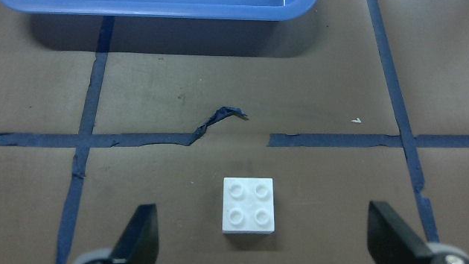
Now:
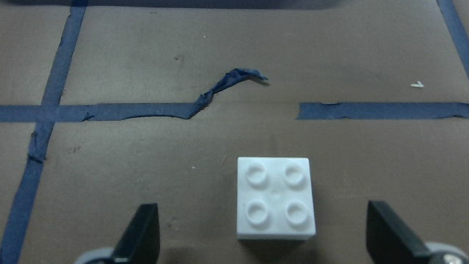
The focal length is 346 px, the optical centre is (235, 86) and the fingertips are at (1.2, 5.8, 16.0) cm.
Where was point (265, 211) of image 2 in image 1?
[241, 215]
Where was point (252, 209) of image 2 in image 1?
[233, 214]
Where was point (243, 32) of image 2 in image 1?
[230, 76]
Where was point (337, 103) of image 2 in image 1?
[297, 134]
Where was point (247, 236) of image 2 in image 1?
[229, 232]
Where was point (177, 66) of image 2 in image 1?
[180, 104]
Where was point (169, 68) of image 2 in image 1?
[173, 106]
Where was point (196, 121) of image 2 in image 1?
[194, 147]
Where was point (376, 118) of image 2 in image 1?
[324, 146]
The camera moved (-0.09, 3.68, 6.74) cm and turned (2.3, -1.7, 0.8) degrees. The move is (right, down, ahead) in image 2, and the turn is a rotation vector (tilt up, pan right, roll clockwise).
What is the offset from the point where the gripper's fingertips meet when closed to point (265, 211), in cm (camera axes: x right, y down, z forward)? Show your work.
Same point in image 1: (241, 215)
Lens distortion: small
With the camera's turn undone = (241, 215) rotated by (-2.3, 1.7, -0.8) degrees = (253, 231)
Shift in y = 231 - 211 = 20 px
Pixels from centre = 231 - 86 = 145 px
Depth = (focal length * move down - pixels from centre * move ahead) / shift = (346 * 3.68 - 145 * 6.74) / 20 = (1273.28 - 977.3) / 20 = 295.98 / 20 = 14.8 cm
Right of the camera = (x - centre x) * depth / focal length = (265 - 235) * 14.8 / 346 = 1.3 cm
Down from the camera = (y - centre y) * depth / focal length = (211 - 86) * 14.8 / 346 = 5.3 cm
Offset = (right, down, depth) - fingertips = (1.3, 5.3, 14.8) - (1.2, 5.8, 16.0) = (0.1, -0.5, -1.2) cm
Would closing now pinch that exact spot? yes
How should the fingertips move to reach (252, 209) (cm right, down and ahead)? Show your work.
Same point in image 1: (233, 214)
Lens distortion: small
With the camera's turn undone = (233, 214) rotated by (-2.3, 1.7, -0.8) degrees = (245, 230)
Shift in y = 230 - 209 = 21 px
Pixels from centre = 230 - 86 = 144 px
Depth = (focal length * move down - pixels from centre * move ahead) / shift = (346 * 3.68 - 144 * 6.74) / 21 = (1273.28 - 970.56) / 21 = 302.72 / 21 = 14.4 cm
Right of the camera = (x - centre x) * depth / focal length = (252 - 235) * 14.4 / 346 = 0.7 cm
Down from the camera = (y - centre y) * depth / focal length = (209 - 86) * 14.4 / 346 = 5.1 cm
Offset = (right, down, depth) - fingertips = (0.7, 5.1, 14.4) - (1.2, 5.8, 16.0) = (-0.5, -0.7, -1.6) cm
Would closing now pinch that exact spot? yes
